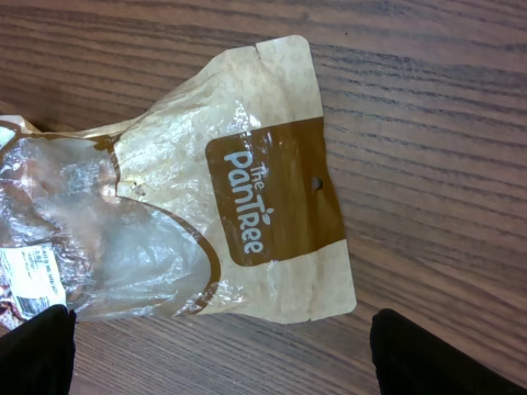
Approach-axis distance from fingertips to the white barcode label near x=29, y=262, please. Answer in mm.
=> 95 millimetres
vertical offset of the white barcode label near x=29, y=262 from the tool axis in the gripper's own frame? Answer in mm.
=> down 47 millimetres
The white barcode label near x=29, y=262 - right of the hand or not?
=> no
